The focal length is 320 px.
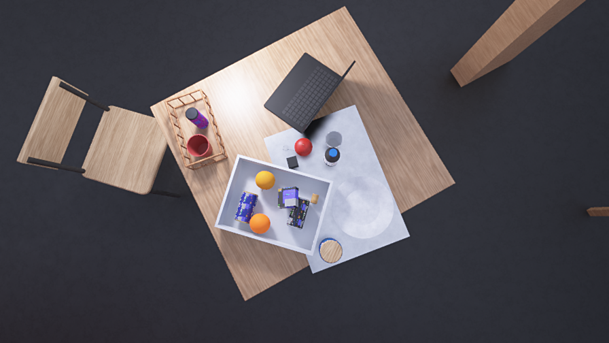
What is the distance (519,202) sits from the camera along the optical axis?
7.163ft

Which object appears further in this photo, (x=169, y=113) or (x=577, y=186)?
(x=577, y=186)

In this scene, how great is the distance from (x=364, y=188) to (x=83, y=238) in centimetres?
202.9

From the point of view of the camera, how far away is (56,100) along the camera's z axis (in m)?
1.520

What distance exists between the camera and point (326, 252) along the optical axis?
1181 mm

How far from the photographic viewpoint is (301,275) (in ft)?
7.042

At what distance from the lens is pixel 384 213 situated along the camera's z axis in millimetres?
1307

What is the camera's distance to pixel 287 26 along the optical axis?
2.417 meters

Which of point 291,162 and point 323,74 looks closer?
point 291,162

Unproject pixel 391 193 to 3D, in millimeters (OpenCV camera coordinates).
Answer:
(360, 92, 1328)

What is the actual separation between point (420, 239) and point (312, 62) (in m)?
1.422

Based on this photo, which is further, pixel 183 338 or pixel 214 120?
pixel 183 338

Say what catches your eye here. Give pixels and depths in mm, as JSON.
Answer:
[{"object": "can", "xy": [298, 214], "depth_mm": 1256}, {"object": "cup", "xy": [199, 145], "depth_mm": 1373}, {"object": "box", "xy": [288, 197], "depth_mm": 1255}, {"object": "plate", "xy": [362, 207], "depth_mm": 1318}]

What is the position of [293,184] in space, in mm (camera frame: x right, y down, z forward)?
(-44, 56, 1340)

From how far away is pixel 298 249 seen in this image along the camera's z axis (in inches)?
48.43

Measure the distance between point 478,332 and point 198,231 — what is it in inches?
77.49

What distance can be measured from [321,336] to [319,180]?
1.326 meters

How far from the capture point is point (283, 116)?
137.6 cm
